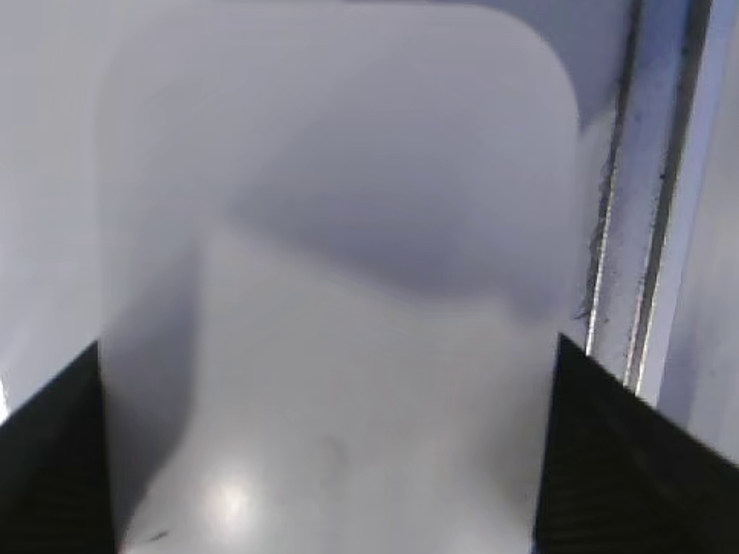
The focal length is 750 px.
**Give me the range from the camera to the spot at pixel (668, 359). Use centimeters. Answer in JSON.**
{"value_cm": 20.4}

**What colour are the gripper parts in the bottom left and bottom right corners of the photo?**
Black

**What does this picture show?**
A blurry, pale grey rounded shape fills the middle of the view, with dark gripper parts in the lower corners and a pale surface with two long grooves on the right.

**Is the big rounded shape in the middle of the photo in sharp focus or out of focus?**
Out of focus

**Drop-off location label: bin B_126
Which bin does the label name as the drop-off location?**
B_126

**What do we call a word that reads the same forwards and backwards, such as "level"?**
It is called a palindrome.

